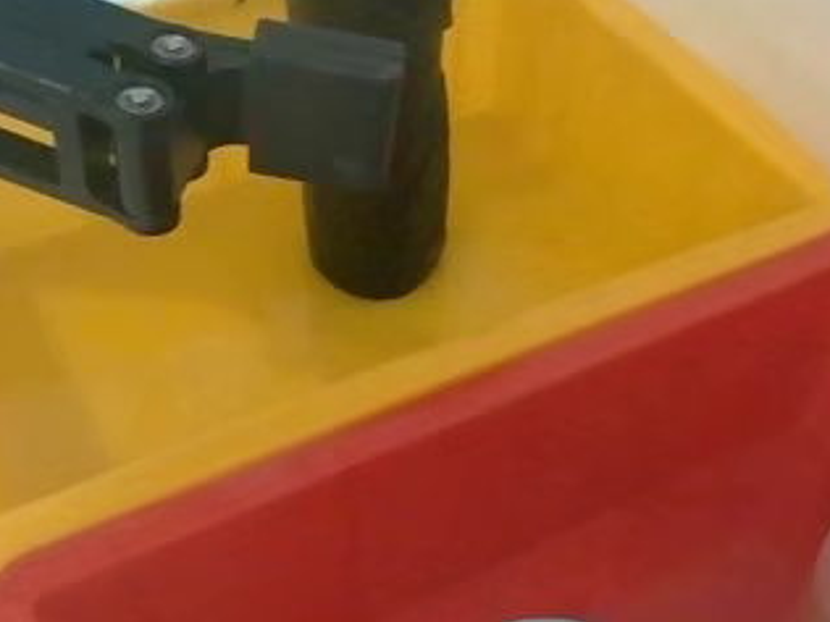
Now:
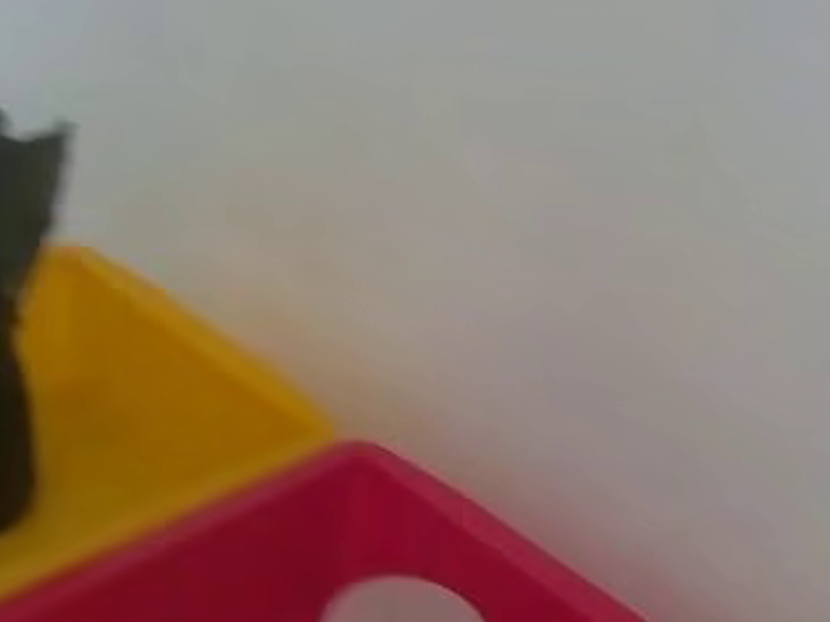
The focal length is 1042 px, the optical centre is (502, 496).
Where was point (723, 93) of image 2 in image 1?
out of view
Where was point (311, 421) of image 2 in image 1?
[819, 186]
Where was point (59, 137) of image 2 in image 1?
out of view
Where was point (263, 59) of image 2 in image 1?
out of view
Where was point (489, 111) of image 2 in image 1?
out of view
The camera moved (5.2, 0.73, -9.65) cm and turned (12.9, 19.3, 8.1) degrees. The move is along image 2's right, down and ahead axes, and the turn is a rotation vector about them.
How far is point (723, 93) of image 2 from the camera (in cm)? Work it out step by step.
In image 1: out of view, so can't triangulate
Estimated depth ~ 31.4 cm
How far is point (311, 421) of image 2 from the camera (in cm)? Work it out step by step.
In image 1: (819, 186)
Lens distortion: small
With the camera's turn undone = (819, 186) rotated by (-12.9, -19.3, -8.1) degrees = (426, 423)
Shift in x = 426 - 311 = 115 px
Pixels from centre = 426 - 502 = -76 px
Depth = (focal length * move right - pixels from centre * move ahead) / shift = (1042 * 5.2 - (-76) * (-9.65)) / 115 = (5418.4 - 733.4) / 115 = 4685 / 115 = 40.7 cm
